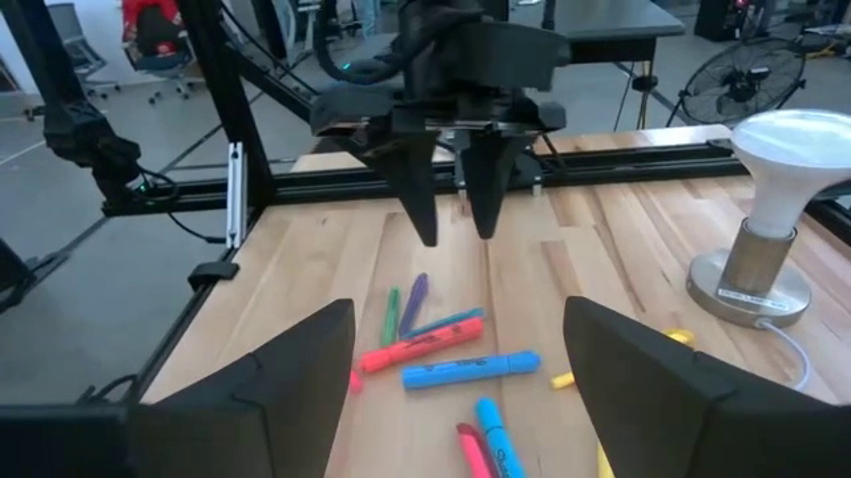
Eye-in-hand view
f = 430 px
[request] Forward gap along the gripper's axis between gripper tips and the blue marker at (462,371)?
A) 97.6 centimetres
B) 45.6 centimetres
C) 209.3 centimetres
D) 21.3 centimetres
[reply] D
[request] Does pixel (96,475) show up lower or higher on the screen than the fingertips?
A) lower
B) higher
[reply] A
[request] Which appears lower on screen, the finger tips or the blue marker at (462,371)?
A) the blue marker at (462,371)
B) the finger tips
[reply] A
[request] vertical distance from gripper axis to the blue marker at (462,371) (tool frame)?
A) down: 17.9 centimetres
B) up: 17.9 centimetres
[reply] A
